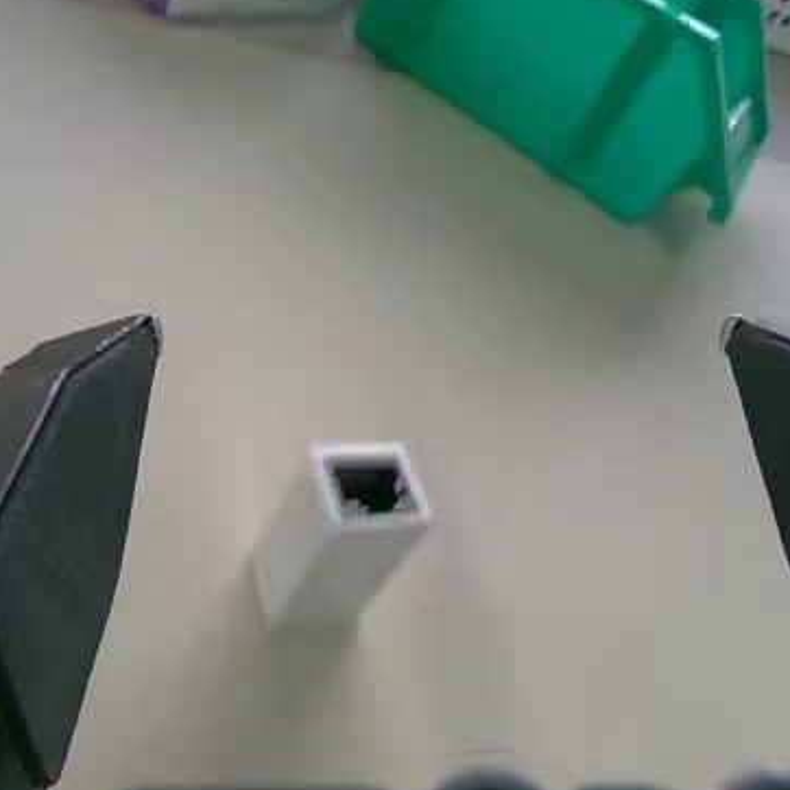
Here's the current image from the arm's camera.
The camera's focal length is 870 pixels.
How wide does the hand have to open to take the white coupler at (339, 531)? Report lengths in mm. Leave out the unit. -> 24
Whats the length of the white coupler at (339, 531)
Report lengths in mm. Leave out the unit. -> 41
